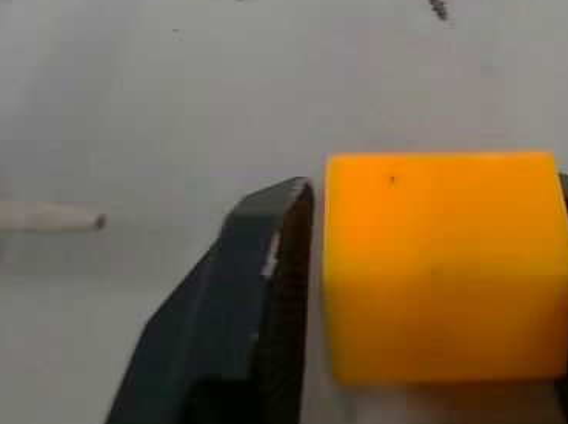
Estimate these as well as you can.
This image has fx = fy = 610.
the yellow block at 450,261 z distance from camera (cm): 7.2
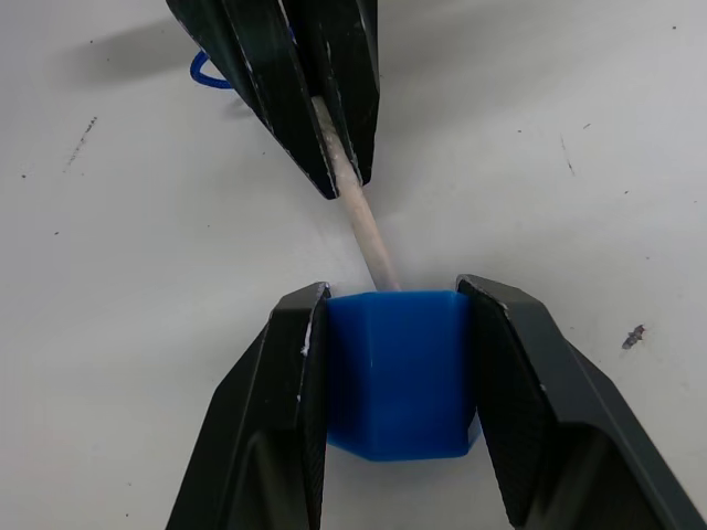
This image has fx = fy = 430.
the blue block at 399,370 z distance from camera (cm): 7.6
